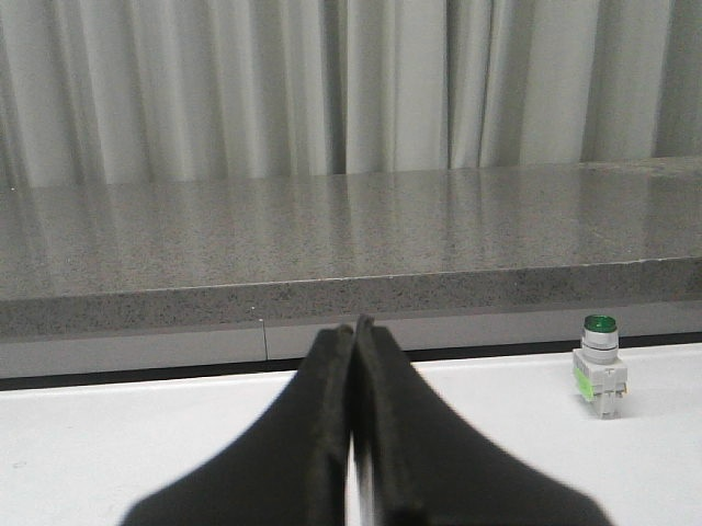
depth order the point at [454, 57] vs the point at [222, 494] - farther:
The point at [454, 57]
dist the point at [135, 98] to the point at [259, 82]:
26.3 cm
depth reading for the point at [519, 124]:
116.6 cm
the point at [330, 181] depth value:
105.0 cm
3D dist the point at [519, 124] to the point at [330, 181]:
44.0 cm
